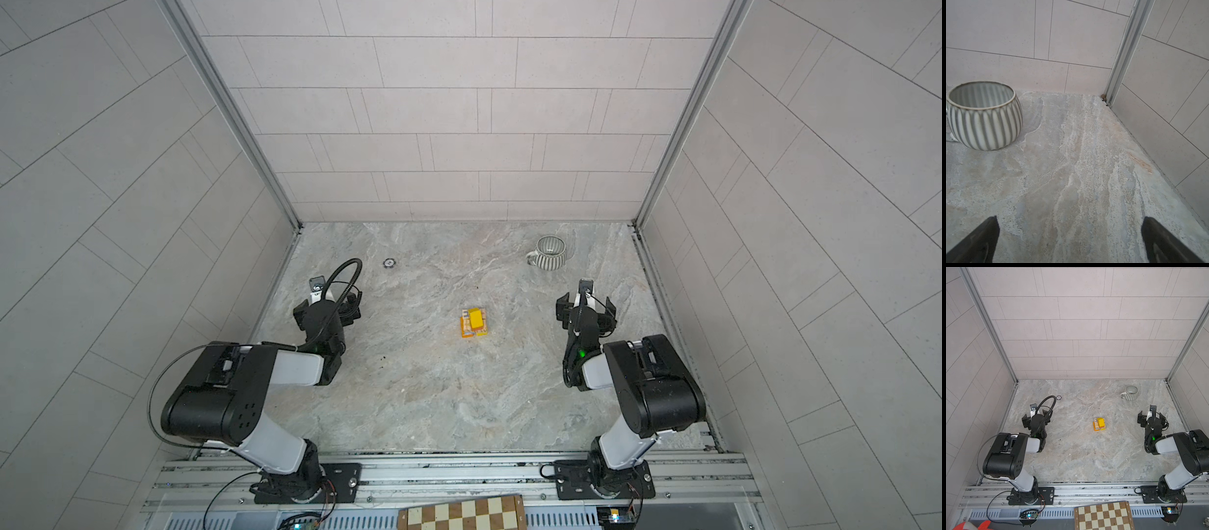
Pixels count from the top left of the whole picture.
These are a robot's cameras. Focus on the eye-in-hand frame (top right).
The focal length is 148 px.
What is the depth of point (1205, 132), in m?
0.27
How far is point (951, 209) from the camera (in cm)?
17.1
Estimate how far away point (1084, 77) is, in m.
0.46
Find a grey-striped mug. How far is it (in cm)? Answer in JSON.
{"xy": [984, 116], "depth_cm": 18.8}
